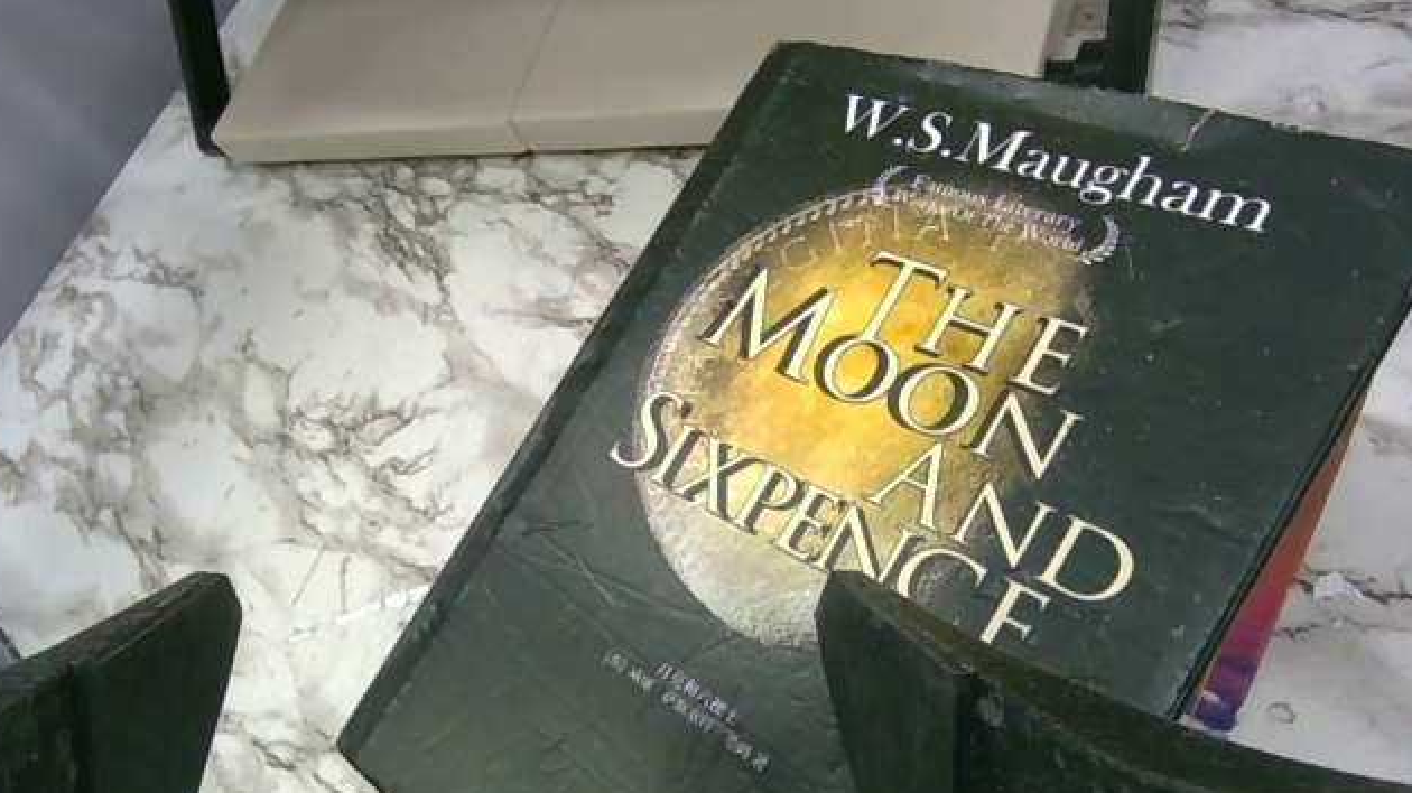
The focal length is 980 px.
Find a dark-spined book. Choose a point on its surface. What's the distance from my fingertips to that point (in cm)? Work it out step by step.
Where the fingertips would meet: pixel (520, 590), depth ≈ 14.9 cm
Dark-spined book: pixel (989, 339), depth ≈ 20.0 cm
Ahead = object depth − fingertip depth = 20.0 − 14.9 = 5.1 cm
Right of the fingertips ≈ 9.4 cm
Down from the fingertips ≈ -4.5 cm
Total distance = √(ahead² + right² + down²) = √(5.1² + 9.4² + (-4.5)²) = 11.6 cm
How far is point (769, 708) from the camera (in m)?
0.20
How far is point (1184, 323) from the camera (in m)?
0.18
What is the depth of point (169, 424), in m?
0.55
